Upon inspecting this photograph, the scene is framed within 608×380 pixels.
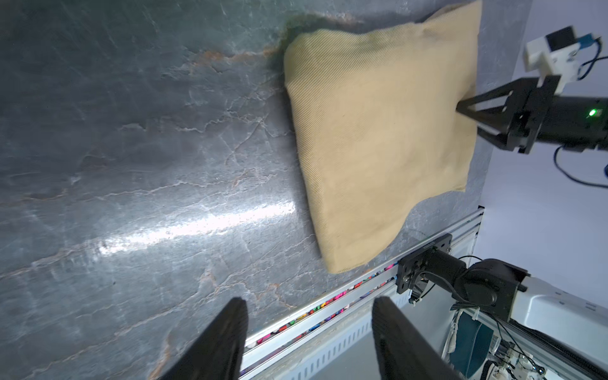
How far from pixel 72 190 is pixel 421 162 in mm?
355

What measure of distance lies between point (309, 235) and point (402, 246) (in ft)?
0.73

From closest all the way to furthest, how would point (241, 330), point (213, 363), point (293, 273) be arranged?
point (213, 363), point (241, 330), point (293, 273)

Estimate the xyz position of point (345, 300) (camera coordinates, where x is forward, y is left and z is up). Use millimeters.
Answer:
(327, -62, -163)

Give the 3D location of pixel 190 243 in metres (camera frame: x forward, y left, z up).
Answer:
(0.175, 0.094, -0.043)

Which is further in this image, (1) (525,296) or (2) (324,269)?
(1) (525,296)

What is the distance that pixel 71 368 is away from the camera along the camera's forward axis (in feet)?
0.49

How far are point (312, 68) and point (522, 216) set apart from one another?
0.67m

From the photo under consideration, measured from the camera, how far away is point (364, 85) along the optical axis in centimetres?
19.9

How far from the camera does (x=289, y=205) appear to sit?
0.22 metres

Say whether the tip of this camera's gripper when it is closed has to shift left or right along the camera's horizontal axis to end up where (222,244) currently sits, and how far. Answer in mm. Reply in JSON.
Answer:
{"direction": "left", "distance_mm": 74}

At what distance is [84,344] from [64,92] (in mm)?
158

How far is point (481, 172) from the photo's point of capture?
52.6cm

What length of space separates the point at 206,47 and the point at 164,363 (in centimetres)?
24.6

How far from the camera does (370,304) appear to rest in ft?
1.19

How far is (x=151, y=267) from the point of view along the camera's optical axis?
0.16 metres

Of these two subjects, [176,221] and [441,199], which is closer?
[176,221]

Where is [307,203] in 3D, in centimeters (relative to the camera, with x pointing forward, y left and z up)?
(23.2, -0.2, -1.7)

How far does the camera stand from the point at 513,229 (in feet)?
1.80

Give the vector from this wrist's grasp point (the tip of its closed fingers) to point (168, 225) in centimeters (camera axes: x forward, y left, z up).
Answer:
(6.7, 10.4, 2.3)

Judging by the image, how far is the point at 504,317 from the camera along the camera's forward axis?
0.33 m

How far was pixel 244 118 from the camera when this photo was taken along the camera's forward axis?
0.575ft

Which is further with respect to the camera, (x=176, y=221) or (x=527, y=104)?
(x=527, y=104)

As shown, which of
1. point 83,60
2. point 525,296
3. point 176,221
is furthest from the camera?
point 525,296

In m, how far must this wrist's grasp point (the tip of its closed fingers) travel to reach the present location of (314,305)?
0.21

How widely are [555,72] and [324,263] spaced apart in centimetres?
34.6

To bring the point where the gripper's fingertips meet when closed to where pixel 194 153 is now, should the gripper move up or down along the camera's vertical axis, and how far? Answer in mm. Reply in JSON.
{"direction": "up", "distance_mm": 74}
